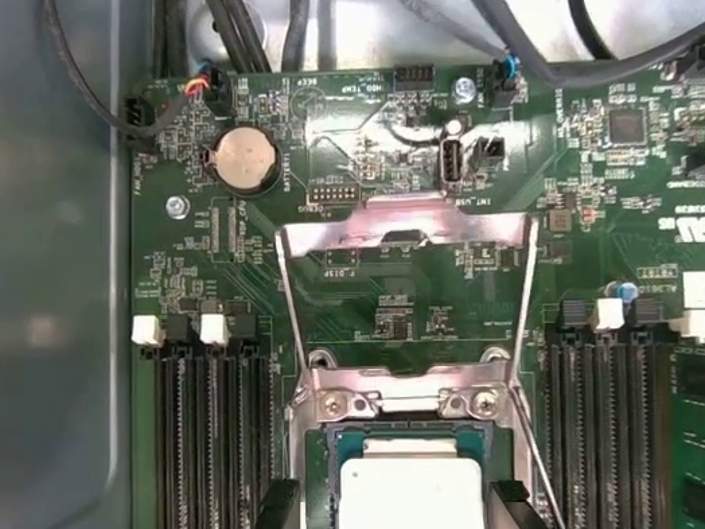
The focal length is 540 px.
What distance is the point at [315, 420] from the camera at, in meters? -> ~0.165 m
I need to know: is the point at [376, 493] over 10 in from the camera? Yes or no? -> no
